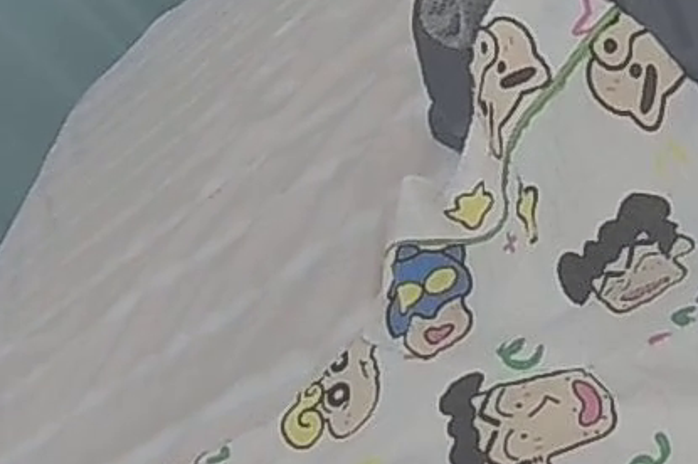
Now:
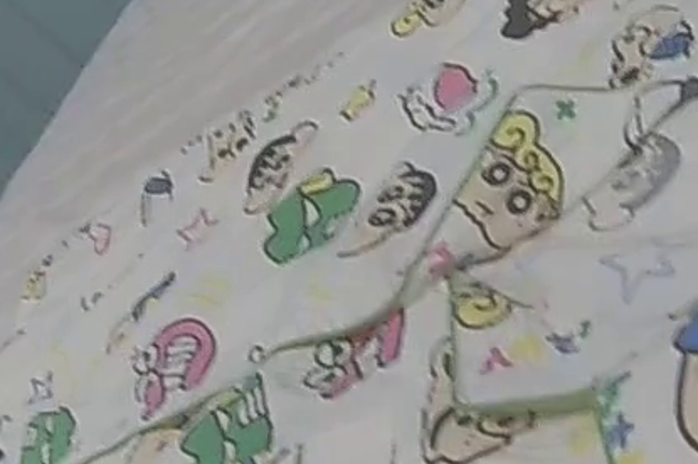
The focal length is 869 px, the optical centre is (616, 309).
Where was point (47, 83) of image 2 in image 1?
out of view
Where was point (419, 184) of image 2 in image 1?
out of view
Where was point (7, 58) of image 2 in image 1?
out of view
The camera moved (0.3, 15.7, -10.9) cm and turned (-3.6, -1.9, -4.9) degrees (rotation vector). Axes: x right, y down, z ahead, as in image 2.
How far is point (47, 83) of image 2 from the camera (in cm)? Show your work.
Match in image 1: out of view, so can't triangulate
Depth ≈ 177.1 cm
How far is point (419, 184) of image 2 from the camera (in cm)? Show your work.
Match in image 1: out of view, so can't triangulate
Depth ≈ 32.0 cm
